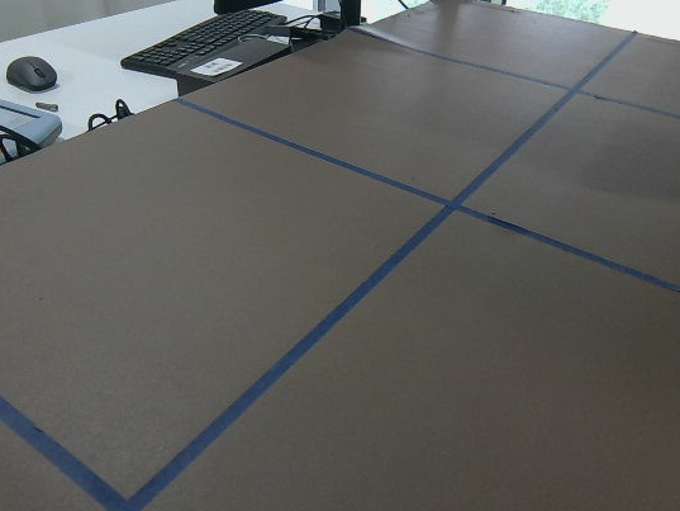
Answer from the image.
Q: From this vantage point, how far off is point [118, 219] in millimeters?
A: 533
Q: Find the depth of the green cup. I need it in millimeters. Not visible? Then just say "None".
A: None
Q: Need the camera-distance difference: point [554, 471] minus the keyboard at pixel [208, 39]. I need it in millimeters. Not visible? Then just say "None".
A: -797
